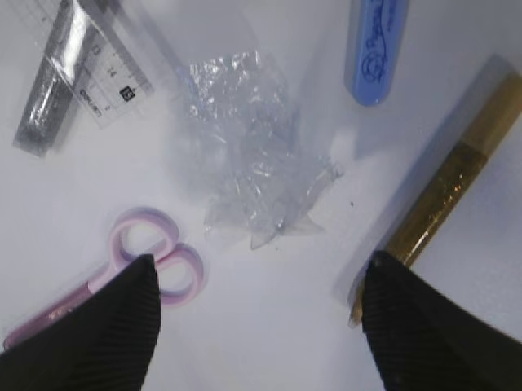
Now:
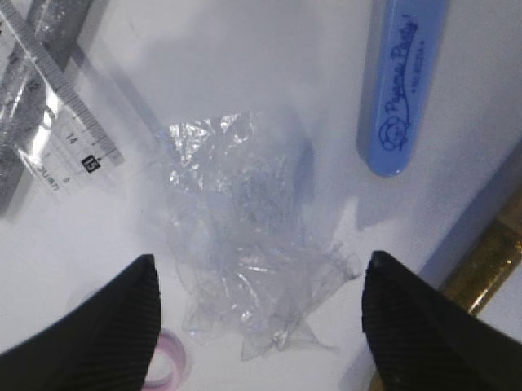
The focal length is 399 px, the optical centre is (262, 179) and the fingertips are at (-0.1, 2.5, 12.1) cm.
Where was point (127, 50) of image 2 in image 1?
[154, 2]
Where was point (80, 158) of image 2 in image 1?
[118, 89]
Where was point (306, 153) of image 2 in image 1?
[302, 85]
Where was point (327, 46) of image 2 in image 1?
out of view
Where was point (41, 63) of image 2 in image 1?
[86, 7]
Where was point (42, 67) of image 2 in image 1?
[88, 10]
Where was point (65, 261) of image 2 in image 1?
[103, 182]
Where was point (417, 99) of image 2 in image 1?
[392, 37]
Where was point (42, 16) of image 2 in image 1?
out of view
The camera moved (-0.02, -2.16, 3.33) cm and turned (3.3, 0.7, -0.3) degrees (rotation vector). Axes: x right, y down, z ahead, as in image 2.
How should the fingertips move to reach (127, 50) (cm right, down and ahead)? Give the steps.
Match in image 1: (154, 2)
Lens distortion: small
With the camera's turn undone = (154, 2) rotated by (-3.3, -0.7, 0.3) degrees = (152, 28)
Parallax in x = 152 - 127 = 25 px
Pixels from centre = 152 - 262 = -110 px
Depth = (focal length * move right - pixels from centre * move ahead) / parallax = (399 * (-0.02) - (-110) * 3.33) / 25 = (-7.98 - (-366.3)) / 25 = 358.32 / 25 = 14.3 cm
Right of the camera = (x - centre x) * depth / focal length = (127 - 262) * 14.3 / 399 = -4.8 cm
Down from the camera = (y - centre y) * depth / focal length = (50 - 179) * 14.3 / 399 = -4.6 cm
Offset = (right, down, depth) - fingertips = (-4.8, -4.6, 14.3) - (-0.1, 2.5, 12.1) = (-4.7, -7.1, 2.2) cm
If I closed now, would that point be between the fingertips? no
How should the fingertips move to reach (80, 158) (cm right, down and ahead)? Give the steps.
Match in image 1: (118, 89)
Lens distortion: small
With the camera's turn undone = (118, 89) rotated by (-3.3, -0.7, 0.3) degrees = (115, 112)
Parallax in y = 112 - 158 = -46 px
Pixels from centre = 112 - 179 = -67 px
Depth = (focal length * move down - pixels from centre * move ahead) / parallax = (399 * (-2.16) - (-67) * 3.33) / (-46) = (-861.84 - (-223.11)) / (-46) = -638.73 / (-46) = 13.9 cm
Right of the camera = (x - centre x) * depth / focal length = (80 - 262) * 13.9 / 399 = -6.3 cm
Down from the camera = (y - centre y) * depth / focal length = (158 - 179) * 13.9 / 399 = -0.7 cm
Offset = (right, down, depth) - fingertips = (-6.3, -0.7, 13.9) - (-0.1, 2.5, 12.1) = (-6.2, -3.2, 1.8) cm
If I closed now, would that point be between the fingertips? no
